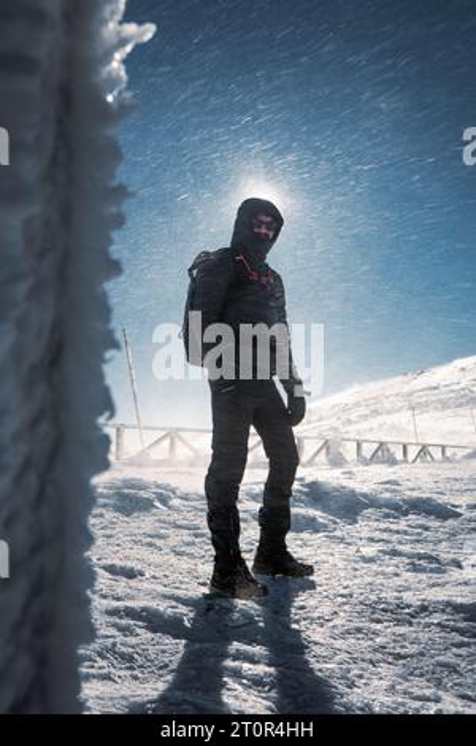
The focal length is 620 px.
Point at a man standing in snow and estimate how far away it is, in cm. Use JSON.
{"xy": [248, 402], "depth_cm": 269.2}
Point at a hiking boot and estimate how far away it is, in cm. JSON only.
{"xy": [280, 564], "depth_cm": 275.5}
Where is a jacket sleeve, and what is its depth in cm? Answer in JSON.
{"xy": [283, 319], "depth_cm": 306.1}
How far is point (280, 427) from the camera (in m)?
2.822
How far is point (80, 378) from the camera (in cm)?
116.9
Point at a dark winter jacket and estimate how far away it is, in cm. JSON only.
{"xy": [245, 284], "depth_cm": 284.2}
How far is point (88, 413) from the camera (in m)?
1.172
